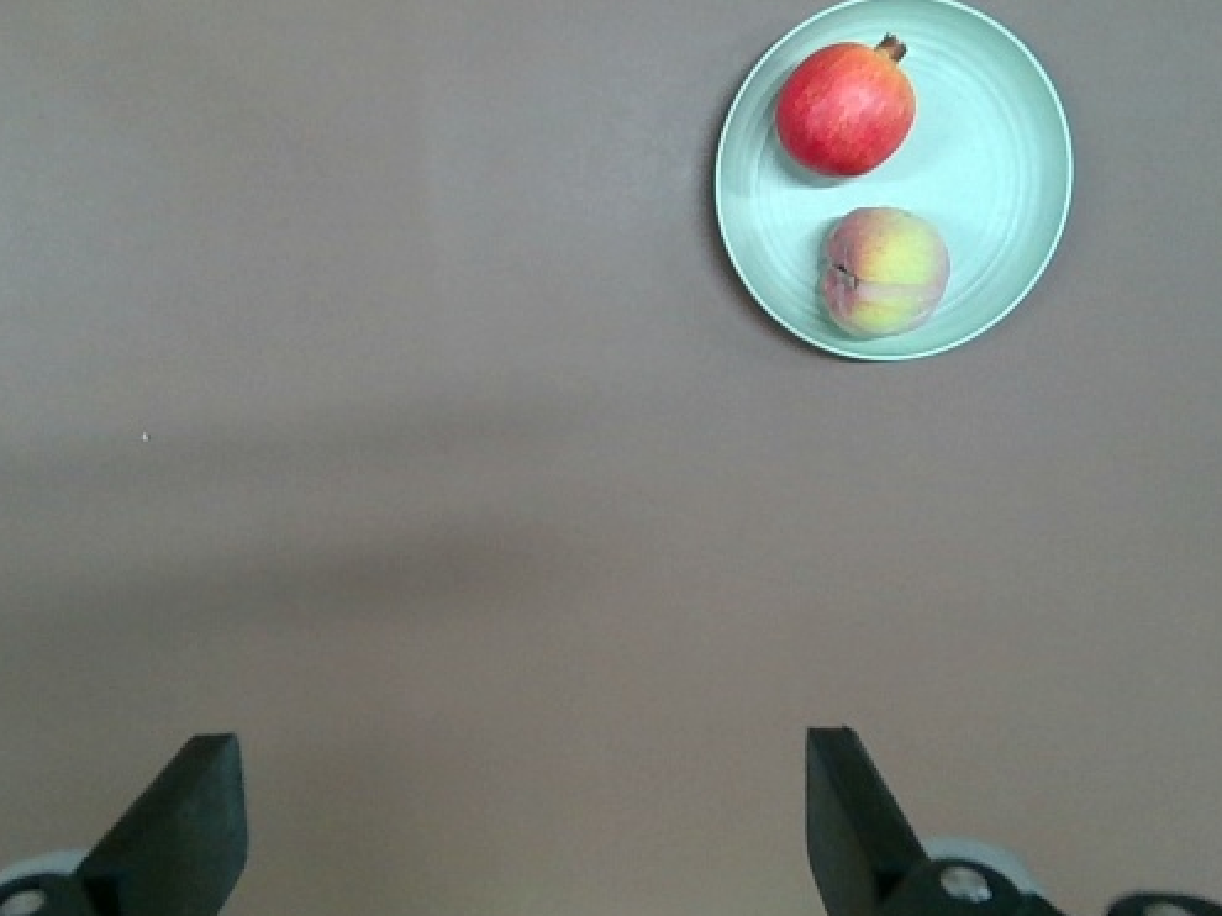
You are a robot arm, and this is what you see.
Jaw opening for the peach-like fruit at column 887, row 260? Close to 0.074 metres.
width of the red fruit at column 847, row 104? It's about 0.079 metres across.
So how far is the green plate at column 981, row 166 from the red fruit at column 847, row 104? Around 0.128 metres.
